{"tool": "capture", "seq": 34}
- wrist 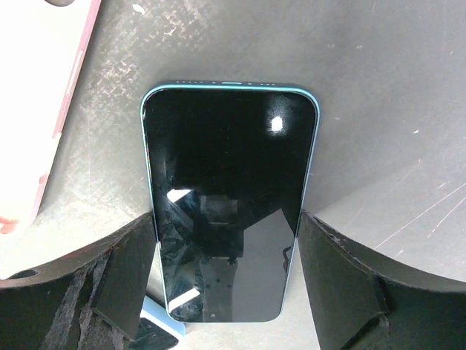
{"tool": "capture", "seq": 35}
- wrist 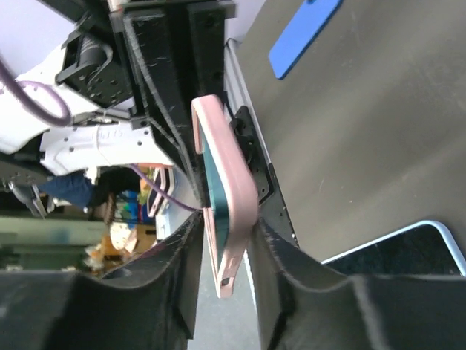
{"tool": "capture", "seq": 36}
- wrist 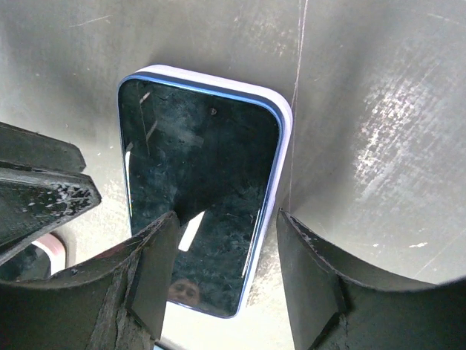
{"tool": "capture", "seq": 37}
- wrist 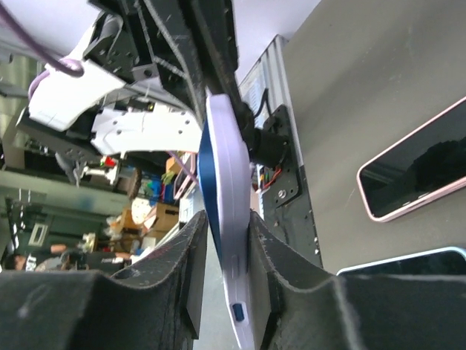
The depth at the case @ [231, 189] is 11.9 centimetres.
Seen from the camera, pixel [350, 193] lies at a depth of 38.2 centimetres.
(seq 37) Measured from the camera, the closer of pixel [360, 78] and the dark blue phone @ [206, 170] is the dark blue phone @ [206, 170].
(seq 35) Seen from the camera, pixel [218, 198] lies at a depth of 12.1 centimetres.
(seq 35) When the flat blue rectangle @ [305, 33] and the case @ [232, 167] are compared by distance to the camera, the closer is the case.
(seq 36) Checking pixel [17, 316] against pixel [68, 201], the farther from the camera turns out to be pixel [68, 201].
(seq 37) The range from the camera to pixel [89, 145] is 47.1 centimetres.
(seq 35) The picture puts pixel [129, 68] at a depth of 20.5 centimetres.
